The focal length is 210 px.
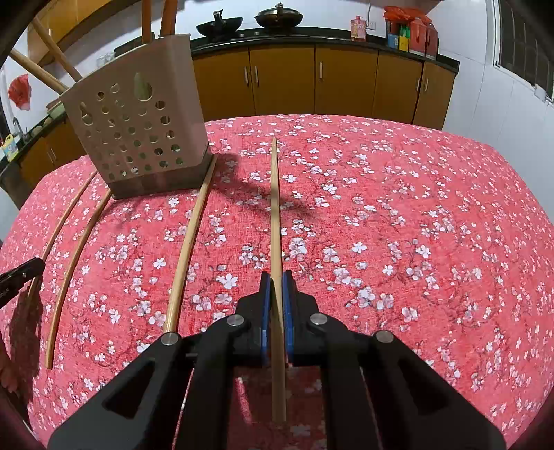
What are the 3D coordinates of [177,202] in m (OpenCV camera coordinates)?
(-0.093, -0.021, 0.185)

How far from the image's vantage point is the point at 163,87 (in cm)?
11.8

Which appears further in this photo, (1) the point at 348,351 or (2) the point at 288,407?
(2) the point at 288,407

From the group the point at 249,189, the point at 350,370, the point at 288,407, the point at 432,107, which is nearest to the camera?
the point at 350,370

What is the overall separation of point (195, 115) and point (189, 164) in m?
0.046

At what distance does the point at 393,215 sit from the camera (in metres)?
0.163

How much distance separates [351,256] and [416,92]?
1653mm

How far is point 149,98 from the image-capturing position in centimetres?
12.3

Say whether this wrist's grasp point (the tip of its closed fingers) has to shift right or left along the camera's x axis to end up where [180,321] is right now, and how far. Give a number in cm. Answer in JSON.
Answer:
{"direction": "left", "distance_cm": 6.1}

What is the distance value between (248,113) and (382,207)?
50.25 inches

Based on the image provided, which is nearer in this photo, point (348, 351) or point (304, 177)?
point (348, 351)

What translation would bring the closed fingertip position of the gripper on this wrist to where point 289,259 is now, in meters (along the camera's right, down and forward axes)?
(0.007, -0.013, 0.012)

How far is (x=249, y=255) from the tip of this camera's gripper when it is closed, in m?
0.029

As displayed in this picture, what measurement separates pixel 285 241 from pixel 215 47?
50.17 inches

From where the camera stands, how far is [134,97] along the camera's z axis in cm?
11.8

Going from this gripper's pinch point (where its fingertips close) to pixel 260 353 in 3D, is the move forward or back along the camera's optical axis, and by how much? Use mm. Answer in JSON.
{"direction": "back", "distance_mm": 69}

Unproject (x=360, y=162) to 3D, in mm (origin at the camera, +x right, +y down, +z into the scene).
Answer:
(92, -68, 215)

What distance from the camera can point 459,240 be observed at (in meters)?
0.140

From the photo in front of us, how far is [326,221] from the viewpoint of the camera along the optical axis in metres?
0.162

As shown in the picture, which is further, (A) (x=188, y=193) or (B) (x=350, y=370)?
(A) (x=188, y=193)

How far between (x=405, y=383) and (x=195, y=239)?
157mm

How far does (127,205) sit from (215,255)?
0.434 ft

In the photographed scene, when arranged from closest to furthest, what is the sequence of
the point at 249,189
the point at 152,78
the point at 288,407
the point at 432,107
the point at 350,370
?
the point at 350,370, the point at 288,407, the point at 152,78, the point at 249,189, the point at 432,107

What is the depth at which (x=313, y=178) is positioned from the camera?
19.8 cm

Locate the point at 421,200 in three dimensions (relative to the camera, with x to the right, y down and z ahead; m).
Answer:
(0.143, -0.024, 0.174)

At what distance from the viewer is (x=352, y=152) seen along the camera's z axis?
228 mm

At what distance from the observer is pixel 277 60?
3.149 ft
